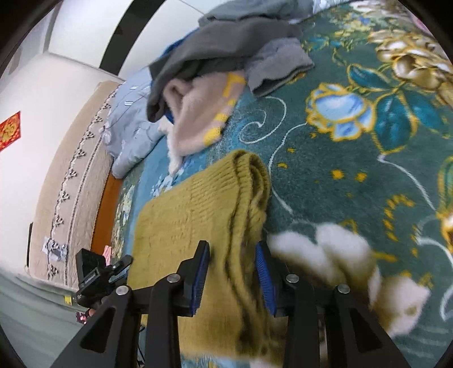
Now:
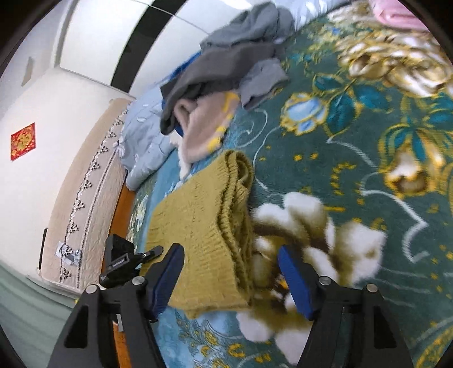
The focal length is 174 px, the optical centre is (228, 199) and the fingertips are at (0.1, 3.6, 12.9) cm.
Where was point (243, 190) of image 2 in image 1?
[259, 217]
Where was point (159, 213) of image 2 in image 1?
[145, 218]
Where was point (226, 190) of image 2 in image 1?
[235, 213]
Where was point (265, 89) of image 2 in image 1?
[282, 72]
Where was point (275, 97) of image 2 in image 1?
[295, 83]
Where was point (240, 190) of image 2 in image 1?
[256, 217]
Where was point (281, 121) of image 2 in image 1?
[307, 116]
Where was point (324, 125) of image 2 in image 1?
[373, 135]
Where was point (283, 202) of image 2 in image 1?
[316, 235]
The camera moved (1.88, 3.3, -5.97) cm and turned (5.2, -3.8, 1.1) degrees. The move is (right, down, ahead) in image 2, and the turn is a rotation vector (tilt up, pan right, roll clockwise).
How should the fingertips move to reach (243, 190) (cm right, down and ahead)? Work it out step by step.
In image 1: (259, 217)
Lens distortion: small
With the camera's turn undone = (259, 217) rotated by (-5.2, 3.8, -1.1) degrees = (272, 233)
Shift in y = 233 − 190 = 43 px
Pixels from centre = 233 − 199 = 34 px
Depth = (focal length × move down − pixels from centre × move ahead) ÷ shift = (174 × 3.3 − 34 × (-5.97)) ÷ 43 = (574.2 − (-202.98)) ÷ 43 = 777.18 ÷ 43 = 18.1 cm
Right of the camera = (x − centre x) × depth ÷ focal length = (243 − 228) × 18.1 ÷ 174 = 1.6 cm
Down from the camera = (y − centre y) × depth ÷ focal length = (190 − 199) × 18.1 ÷ 174 = -0.9 cm
From the fingertips = (right, down, depth) − fingertips = (1.6, -0.9, 18.1) − (0.1, 3.6, 12.9) = (1.5, -4.5, 5.2) cm
Is that point where the fingertips would close? no
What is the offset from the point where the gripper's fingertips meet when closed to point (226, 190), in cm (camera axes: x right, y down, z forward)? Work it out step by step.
In image 1: (235, 213)
Lens distortion: small
With the camera's turn undone = (235, 213) rotated by (-5.2, 3.8, -1.1) degrees = (247, 229)
Shift in y = 229 − 190 = 39 px
Pixels from centre = 229 − 199 = 30 px
Depth = (focal length × move down − pixels from centre × move ahead) ÷ shift = (174 × 3.3 − 30 × (-5.97)) ÷ 39 = (574.2 − (-179.1)) ÷ 39 = 753.3 ÷ 39 = 19.3 cm
Right of the camera = (x − centre x) × depth ÷ focal length = (226 − 228) × 19.3 ÷ 174 = -0.2 cm
Down from the camera = (y − centre y) × depth ÷ focal length = (190 − 199) × 19.3 ÷ 174 = -1.0 cm
From the fingertips = (right, down, depth) − fingertips = (-0.2, -1.0, 19.3) − (0.1, 3.6, 12.9) = (-0.3, -4.6, 6.4) cm
Is that point where the fingertips would close? no
